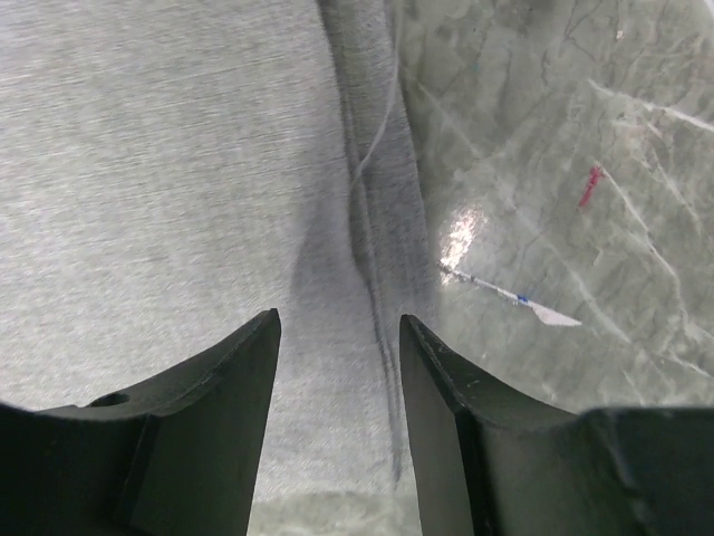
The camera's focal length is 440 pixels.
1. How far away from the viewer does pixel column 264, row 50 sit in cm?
It's about 14.0 cm away.
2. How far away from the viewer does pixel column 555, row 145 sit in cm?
It's about 14.9 cm away.
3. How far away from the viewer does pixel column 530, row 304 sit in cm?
It's about 16.9 cm away.
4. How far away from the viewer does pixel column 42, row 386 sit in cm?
It's about 19.3 cm away.
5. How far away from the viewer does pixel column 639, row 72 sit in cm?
It's about 14.0 cm away.
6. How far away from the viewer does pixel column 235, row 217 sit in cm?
It's about 16.0 cm away.
